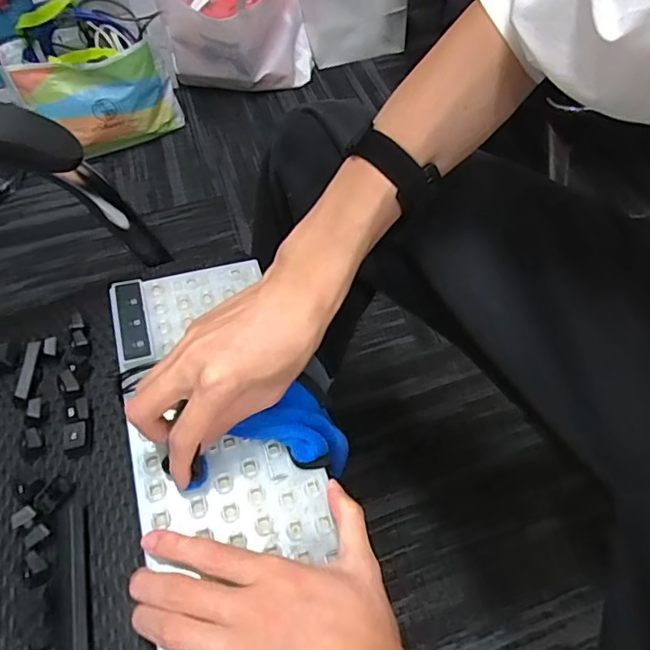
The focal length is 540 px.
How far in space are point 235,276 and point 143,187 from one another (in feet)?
2.736

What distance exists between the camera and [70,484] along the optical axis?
1.335ft

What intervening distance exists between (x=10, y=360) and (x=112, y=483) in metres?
0.136

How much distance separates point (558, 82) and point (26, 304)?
109.7 cm

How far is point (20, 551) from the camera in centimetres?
38.3

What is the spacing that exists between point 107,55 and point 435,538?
3.783ft

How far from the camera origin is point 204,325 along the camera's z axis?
0.356 m

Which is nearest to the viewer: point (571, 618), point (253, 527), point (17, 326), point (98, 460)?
point (253, 527)

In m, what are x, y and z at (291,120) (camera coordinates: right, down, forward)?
(-0.031, -0.191, 0.481)

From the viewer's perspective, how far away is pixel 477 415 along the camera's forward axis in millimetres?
903

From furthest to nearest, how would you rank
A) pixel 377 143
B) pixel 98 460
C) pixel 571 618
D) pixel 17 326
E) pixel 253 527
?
pixel 17 326
pixel 571 618
pixel 98 460
pixel 253 527
pixel 377 143

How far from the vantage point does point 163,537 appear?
0.356 meters

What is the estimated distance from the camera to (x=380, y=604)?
335mm

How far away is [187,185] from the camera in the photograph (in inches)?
47.78

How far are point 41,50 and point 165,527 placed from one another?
1.268m

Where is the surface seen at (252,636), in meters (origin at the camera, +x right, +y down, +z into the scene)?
(-0.039, 0.168, 0.322)

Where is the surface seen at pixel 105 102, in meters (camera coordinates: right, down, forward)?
(-0.482, -0.493, 1.158)

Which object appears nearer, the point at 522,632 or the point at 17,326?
the point at 522,632

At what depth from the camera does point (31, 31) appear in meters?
1.148

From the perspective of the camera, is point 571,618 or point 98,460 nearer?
point 98,460

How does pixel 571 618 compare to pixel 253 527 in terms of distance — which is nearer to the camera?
pixel 253 527

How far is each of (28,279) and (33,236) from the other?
0.093m

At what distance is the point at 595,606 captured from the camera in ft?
2.480
